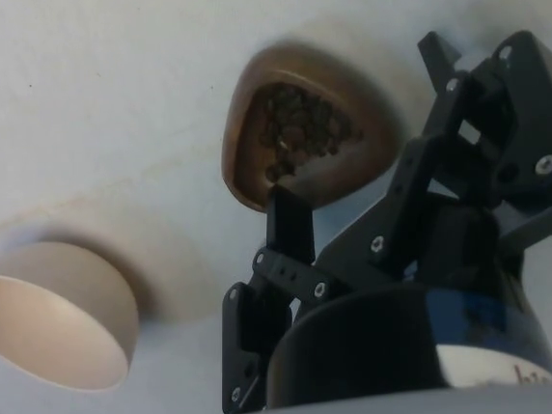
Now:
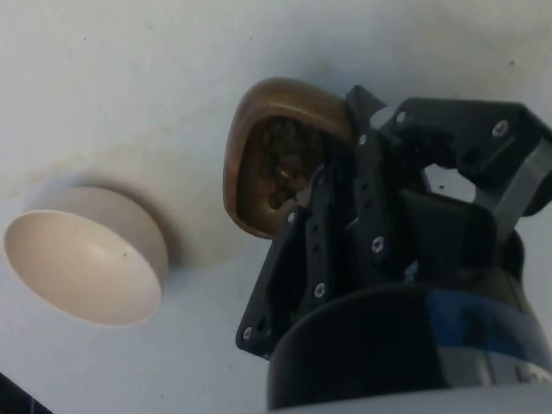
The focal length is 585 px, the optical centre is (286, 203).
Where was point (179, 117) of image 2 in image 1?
[144, 171]
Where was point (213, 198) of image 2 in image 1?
[188, 255]
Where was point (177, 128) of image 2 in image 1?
[142, 183]
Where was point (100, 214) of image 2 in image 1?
[58, 279]
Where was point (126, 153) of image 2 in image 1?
[91, 207]
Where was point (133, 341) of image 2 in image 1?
[114, 389]
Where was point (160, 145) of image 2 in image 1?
[126, 199]
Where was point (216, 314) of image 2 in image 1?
[199, 369]
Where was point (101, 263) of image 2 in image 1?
[72, 317]
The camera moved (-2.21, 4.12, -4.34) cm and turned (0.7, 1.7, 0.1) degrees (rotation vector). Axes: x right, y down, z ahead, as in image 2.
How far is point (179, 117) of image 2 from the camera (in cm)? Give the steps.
Match in image 1: (144, 171)
Lens distortion: small
With the camera's turn undone = (144, 171) rotated by (-0.7, -1.7, -0.1) degrees = (126, 178)
Disparity in y = 178 - 117 = 61 px
Pixels from centre = 178 - 203 = -25 px
Depth = (focal length * move down - pixels from centre * move ahead) / disparity = (585 * 4.12 - (-25) * (-4.34)) / 61 = (2410.2 - 108.5) / 61 = 2301.7 / 61 = 37.7 cm
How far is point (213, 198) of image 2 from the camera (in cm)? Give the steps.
Match in image 1: (188, 255)
Lens distortion: small
With the camera's turn undone = (188, 255) rotated by (-0.7, -1.7, -0.1) degrees = (170, 263)
Disparity in y = 263 - 198 = 65 px
Pixels from centre = 263 - 203 = 60 px
Depth = (focal length * move down - pixels from centre * move ahead) / disparity = (585 * 4.12 - 60 * (-4.34)) / 65 = (2410.2 - (-260.4)) / 65 = 2670.6 / 65 = 41.1 cm
